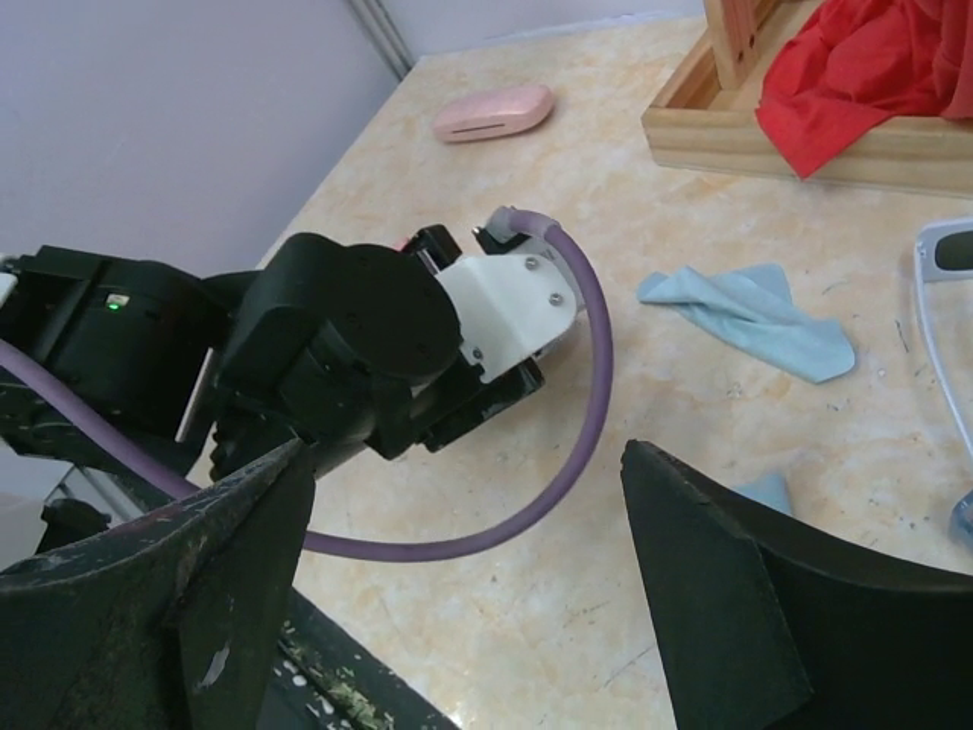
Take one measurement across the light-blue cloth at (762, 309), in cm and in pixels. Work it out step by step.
True size ≈ 12.8 cm
Edges: (679, 269), (853, 353)
Size in pixels = sqrt((853 - 679)^2 + (353 - 269)^2) = 193 px
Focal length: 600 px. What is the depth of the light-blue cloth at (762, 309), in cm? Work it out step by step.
Depth = focal length * true size / size in pixels = 600 * 12.8 / 193 = 39.8 cm
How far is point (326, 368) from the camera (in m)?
0.206
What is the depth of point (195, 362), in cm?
23.3
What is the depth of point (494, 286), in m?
0.269
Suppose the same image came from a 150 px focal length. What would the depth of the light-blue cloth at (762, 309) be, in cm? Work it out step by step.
Depth = focal length * true size / size in pixels = 150 * 12.8 / 193 = 9.9 cm
